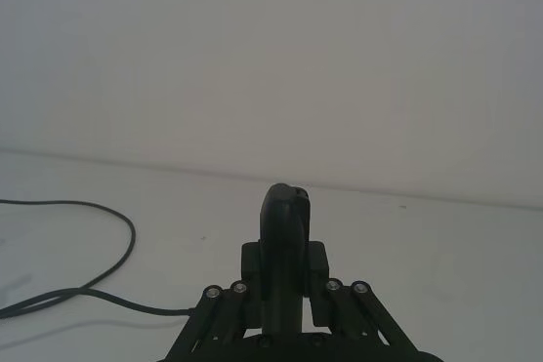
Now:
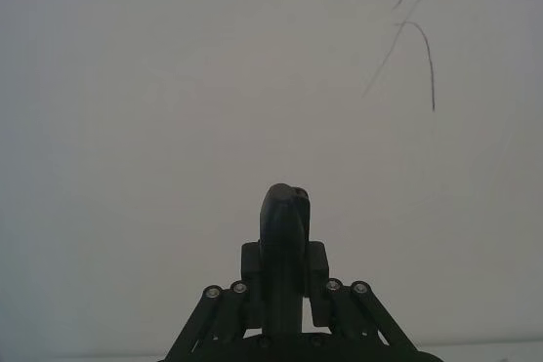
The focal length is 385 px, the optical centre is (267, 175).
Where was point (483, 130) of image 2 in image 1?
out of view
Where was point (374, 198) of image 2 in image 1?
[356, 34]
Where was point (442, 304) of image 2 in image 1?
[380, 155]
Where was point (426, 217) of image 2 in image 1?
[396, 67]
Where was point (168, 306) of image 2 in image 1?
[116, 103]
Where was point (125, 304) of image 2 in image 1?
[68, 91]
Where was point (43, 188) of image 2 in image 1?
out of view
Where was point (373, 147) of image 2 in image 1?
out of view
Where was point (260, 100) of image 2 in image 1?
out of view
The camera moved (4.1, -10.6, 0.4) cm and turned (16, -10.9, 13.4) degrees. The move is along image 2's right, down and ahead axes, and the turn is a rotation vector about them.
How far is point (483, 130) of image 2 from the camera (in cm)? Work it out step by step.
Same point in image 1: out of view, so can't triangulate
Depth by eye ≈ 46.3 cm
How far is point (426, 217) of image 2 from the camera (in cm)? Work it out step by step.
Same point in image 1: (396, 67)
Lens distortion: small
With the camera's turn undone = (396, 67) rotated by (-16, 10.9, -13.4) degrees = (457, 136)
Disparity in y = 136 − 217 = -81 px
Pixels from centre = 136 − 175 = -39 px
Depth = (focal length × move down − pixels from centre × move ahead) / disparity = (385 × (-10.6) − (-39) × 0.4) / (-81) = (-4081 − (-15.6)) / (-81) = -4065.4 / (-81) = 50.2 cm
